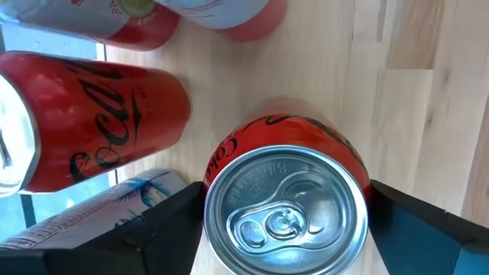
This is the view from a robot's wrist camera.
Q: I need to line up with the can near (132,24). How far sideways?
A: Close to 8.5 cm left.
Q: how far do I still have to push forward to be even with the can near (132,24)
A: Looks like 6.9 cm.
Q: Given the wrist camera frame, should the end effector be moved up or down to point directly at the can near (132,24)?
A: Go up.
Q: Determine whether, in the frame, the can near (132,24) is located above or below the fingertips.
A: In the frame, the can near (132,24) is above the fingertips.
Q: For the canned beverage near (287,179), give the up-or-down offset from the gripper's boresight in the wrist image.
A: The canned beverage near (287,179) is 1.8 cm up.
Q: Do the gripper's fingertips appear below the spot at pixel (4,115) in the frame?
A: Yes.
